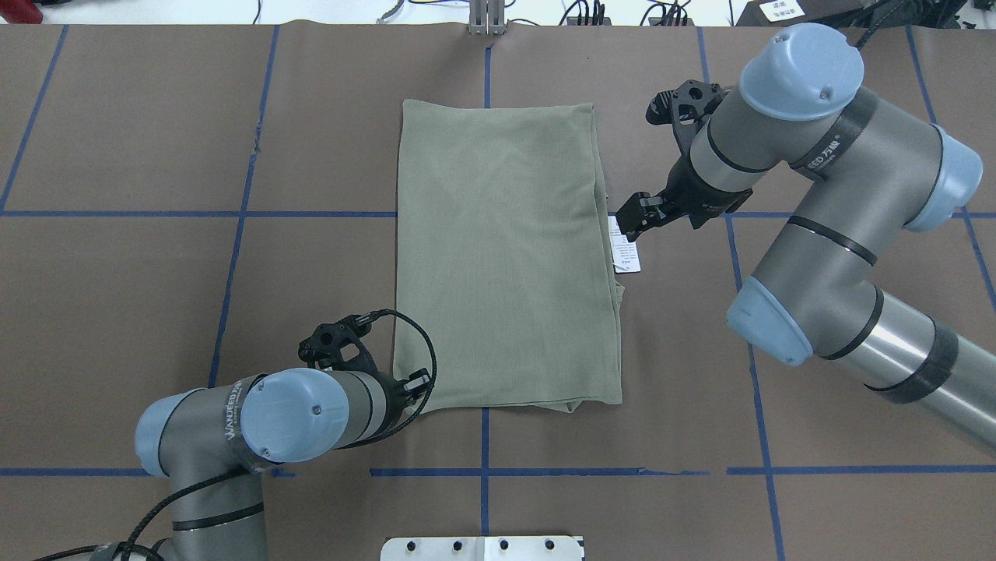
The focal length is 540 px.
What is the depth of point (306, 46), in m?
1.02
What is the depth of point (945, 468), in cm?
76.8
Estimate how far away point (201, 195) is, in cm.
90.1
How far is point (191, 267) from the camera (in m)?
0.86
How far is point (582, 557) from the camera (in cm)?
71.9
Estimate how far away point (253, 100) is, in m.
0.98
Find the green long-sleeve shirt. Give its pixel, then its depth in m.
(508, 296), 0.850 m
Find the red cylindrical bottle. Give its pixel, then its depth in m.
(14, 12), 1.121 m
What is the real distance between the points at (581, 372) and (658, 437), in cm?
14.3
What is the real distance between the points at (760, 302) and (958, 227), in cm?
70.3
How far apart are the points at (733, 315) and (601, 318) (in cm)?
35.8
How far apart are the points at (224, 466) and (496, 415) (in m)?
0.39
